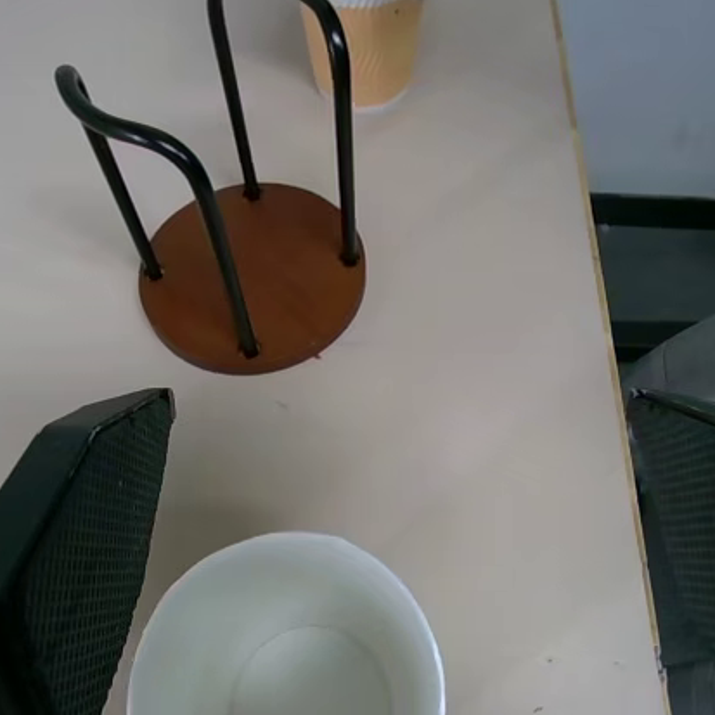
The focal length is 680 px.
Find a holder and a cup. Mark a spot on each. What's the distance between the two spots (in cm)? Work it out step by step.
Holder: pixel (267, 253), depth ~ 32.0 cm
Cup: pixel (286, 655), depth ~ 24.1 cm
Offset in the image plane ~ 15.6 cm
Depth offset = 32.0 - 24.1 = 7.9 cm
Distance = sqrt(offset in the image plane**2 + depth offset**2) = sqrt(15.6**2 + 7.9**2) = 17.5 cm
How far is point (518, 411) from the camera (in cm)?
28.4
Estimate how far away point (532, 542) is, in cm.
25.8
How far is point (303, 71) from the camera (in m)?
0.39
